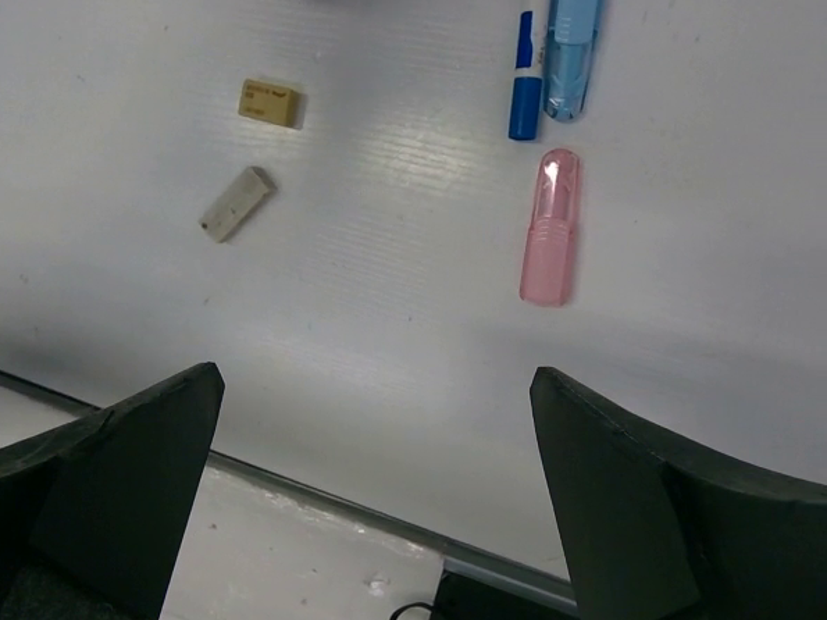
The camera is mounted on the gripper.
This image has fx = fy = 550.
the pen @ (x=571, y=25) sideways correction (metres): right by 0.09
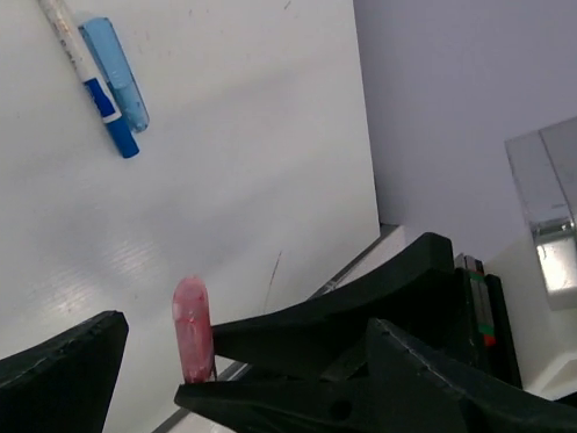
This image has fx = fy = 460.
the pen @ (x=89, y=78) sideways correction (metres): left by 0.12
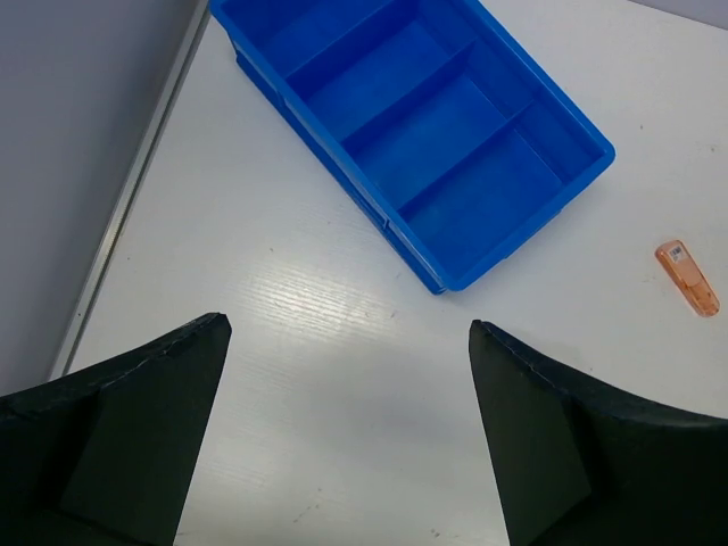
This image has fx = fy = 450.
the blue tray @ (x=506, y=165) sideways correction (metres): right by 0.15
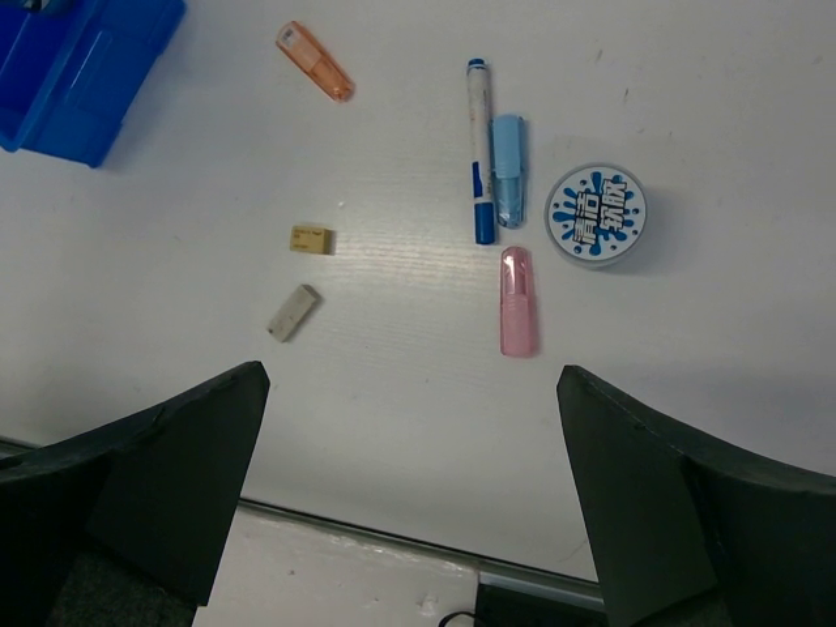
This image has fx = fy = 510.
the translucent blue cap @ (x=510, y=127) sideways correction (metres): right by 0.06
